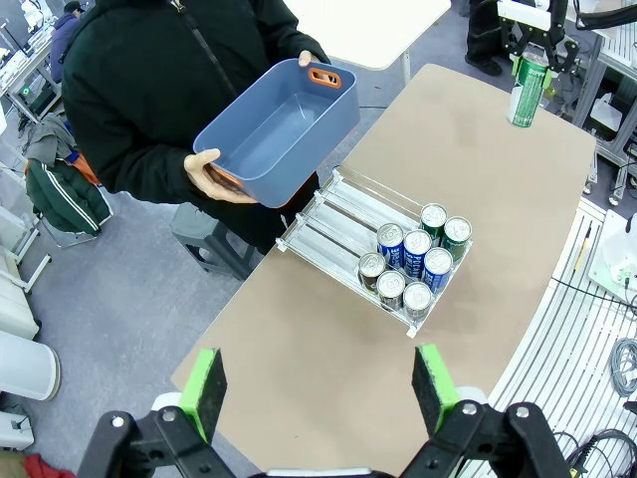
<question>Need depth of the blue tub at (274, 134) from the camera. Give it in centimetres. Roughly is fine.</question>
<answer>69 centimetres</answer>
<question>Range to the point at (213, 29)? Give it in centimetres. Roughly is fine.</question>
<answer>58 centimetres</answer>
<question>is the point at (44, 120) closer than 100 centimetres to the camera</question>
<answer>No</answer>
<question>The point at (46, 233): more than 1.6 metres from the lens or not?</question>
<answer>Yes</answer>
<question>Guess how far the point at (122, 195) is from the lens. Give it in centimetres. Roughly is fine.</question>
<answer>233 centimetres</answer>
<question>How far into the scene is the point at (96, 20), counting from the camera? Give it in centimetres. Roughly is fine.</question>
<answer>47 centimetres</answer>
